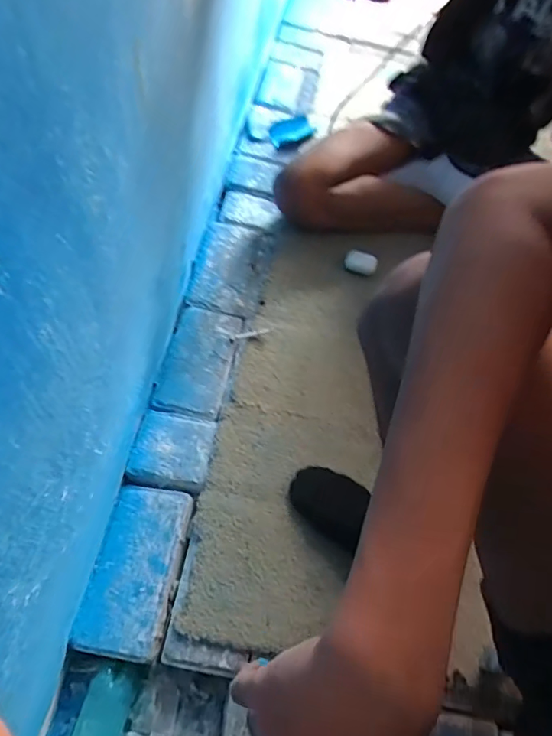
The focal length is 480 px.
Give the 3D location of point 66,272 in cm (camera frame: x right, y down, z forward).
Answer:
(-18.5, -8.4, 42.1)

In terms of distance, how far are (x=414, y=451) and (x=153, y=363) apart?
2.018 feet

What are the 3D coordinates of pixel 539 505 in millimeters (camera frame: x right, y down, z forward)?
(212, 110, 384)

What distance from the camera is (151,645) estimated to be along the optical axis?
1.960ft

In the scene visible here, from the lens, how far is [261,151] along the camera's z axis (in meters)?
1.12

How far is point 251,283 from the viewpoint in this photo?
0.91 metres

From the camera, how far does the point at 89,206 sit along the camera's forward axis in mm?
446

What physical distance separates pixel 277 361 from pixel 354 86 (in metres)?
1.22

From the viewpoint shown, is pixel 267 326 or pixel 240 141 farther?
pixel 240 141

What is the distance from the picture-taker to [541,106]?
0.93 m

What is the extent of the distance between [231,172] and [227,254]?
0.23 metres

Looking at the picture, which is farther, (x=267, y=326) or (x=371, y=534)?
(x=267, y=326)

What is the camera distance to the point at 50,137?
0.36 meters

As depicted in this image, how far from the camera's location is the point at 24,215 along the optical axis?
34.6 centimetres

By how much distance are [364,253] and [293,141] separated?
37.5 cm

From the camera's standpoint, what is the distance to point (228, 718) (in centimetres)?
58.2

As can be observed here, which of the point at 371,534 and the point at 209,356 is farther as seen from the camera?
the point at 209,356

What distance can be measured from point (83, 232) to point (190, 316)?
413 millimetres

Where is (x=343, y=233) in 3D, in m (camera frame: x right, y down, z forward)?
(0.138, -0.275, 0.977)

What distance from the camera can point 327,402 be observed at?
0.78 meters

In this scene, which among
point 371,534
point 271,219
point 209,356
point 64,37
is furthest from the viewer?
point 271,219

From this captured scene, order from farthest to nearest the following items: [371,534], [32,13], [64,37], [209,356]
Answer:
[209,356] > [64,37] > [32,13] > [371,534]

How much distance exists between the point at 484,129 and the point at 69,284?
88.6 centimetres
